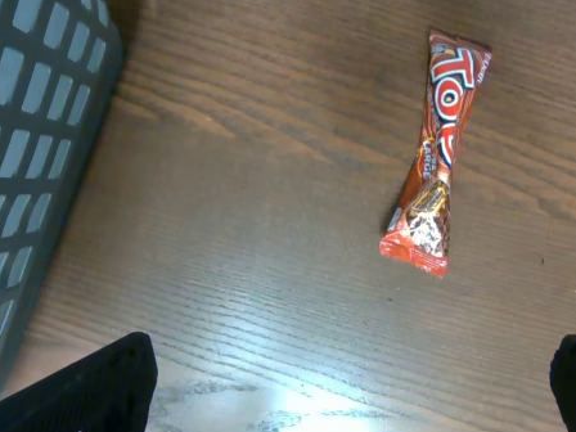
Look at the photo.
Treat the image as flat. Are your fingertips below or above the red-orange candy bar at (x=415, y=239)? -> below
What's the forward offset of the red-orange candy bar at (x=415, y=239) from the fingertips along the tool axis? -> about 19.2 cm
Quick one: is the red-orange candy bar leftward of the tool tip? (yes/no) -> no
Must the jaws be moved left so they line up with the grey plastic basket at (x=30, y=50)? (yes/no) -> yes
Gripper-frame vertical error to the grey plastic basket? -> up: 5.3 cm
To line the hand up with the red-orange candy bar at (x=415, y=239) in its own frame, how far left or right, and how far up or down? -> right: 4.7 cm, then down: 8.0 cm
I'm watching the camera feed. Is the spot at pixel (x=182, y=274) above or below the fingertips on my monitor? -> above
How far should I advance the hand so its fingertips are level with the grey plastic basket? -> about 14.6 cm
